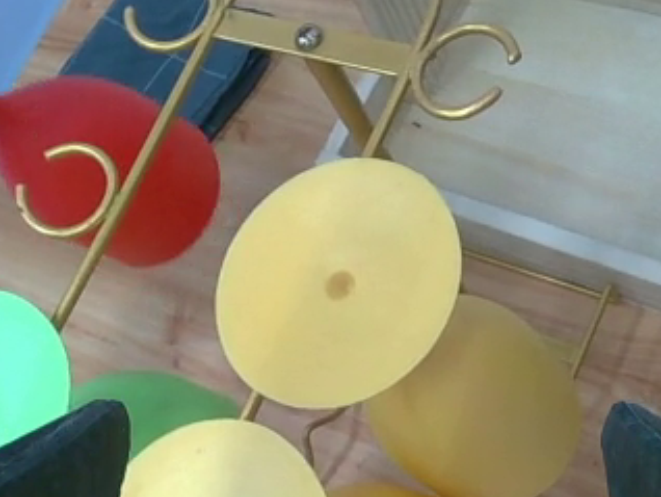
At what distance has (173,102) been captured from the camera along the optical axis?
28.3 centimetres

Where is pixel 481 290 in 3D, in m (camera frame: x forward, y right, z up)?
(0.573, 0.108, -0.030)

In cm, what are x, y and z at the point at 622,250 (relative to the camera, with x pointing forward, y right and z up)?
(49.5, 18.3, -0.1)

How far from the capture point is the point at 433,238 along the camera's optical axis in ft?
0.719

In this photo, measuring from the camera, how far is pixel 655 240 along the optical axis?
53.4 centimetres

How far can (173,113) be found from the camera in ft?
0.931

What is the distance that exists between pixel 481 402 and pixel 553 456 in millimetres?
59

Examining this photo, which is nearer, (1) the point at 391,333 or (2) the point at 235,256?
(1) the point at 391,333

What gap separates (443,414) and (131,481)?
0.108 m

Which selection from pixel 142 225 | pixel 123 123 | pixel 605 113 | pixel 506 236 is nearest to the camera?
pixel 123 123

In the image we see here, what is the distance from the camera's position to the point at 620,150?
572mm

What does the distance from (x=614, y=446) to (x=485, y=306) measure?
0.164 metres

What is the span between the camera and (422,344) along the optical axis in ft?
0.681

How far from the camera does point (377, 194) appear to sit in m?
0.233

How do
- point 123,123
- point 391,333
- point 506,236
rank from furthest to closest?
point 506,236 → point 123,123 → point 391,333

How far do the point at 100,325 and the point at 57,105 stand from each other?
14.09 inches

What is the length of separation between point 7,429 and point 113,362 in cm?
43.2

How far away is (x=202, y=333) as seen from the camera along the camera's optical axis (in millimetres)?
647

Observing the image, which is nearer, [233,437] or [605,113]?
[233,437]

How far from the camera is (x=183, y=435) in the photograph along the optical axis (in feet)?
0.730

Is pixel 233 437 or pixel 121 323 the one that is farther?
pixel 121 323

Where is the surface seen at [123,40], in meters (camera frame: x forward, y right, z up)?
(0.769, -0.186, 0.187)

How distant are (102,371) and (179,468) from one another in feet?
1.551
